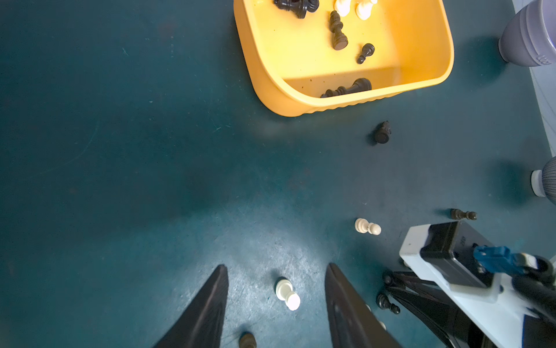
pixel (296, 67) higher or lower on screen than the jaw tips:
Higher
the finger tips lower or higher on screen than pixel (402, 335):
Higher
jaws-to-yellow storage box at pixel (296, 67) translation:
Right 24 millimeters / up 85 millimeters / forward 185 millimeters
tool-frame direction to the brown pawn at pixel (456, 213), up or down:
Down
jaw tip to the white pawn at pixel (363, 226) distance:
164 millimeters
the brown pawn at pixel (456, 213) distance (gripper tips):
325 millimeters
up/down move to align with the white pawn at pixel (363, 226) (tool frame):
Down 67 millimeters
